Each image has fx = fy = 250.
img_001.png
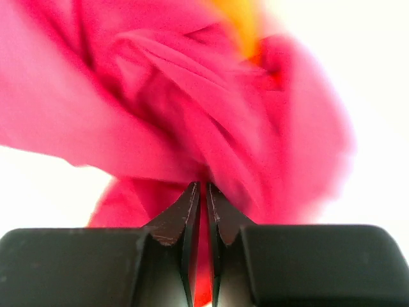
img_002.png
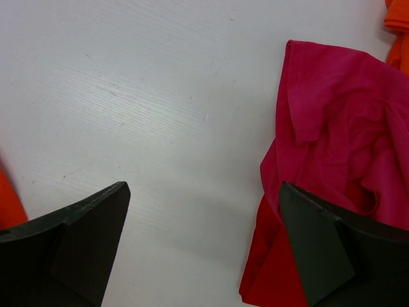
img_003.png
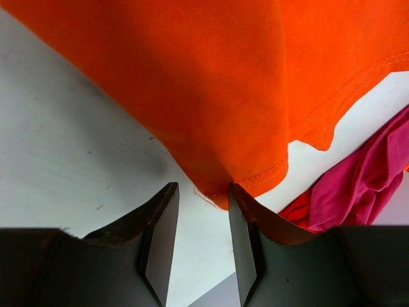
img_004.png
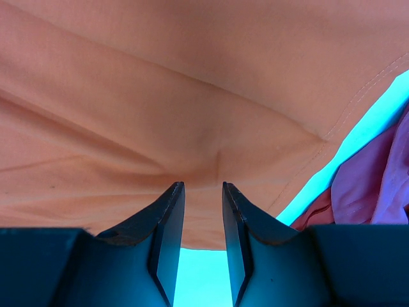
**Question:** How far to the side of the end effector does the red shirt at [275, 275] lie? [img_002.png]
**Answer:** 81 millimeters right.

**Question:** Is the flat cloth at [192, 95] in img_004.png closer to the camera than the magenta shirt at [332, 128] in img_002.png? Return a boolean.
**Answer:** True

